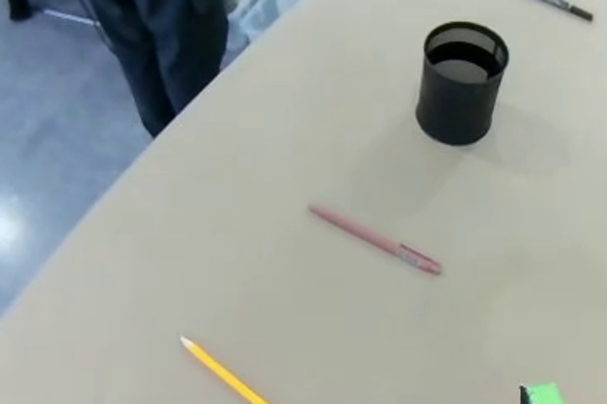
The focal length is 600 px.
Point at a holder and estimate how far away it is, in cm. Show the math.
Position in the image: (461, 83)
Endpoints: (421, 74), (497, 93)
Size in the image = sqrt((497 - 421)**2 + (93 - 74)**2) = 78 px
Real size ~ 7.5 cm
Distance = focal length * real size / size in the image = 600 * 7.5 / 78 = 57.7 cm
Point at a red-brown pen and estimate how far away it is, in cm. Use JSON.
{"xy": [376, 240], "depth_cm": 57.2}
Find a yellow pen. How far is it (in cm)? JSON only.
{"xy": [258, 403], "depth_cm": 50.4}
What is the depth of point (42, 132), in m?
1.823
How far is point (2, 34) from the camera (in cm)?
205.3
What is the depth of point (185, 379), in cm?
52.0
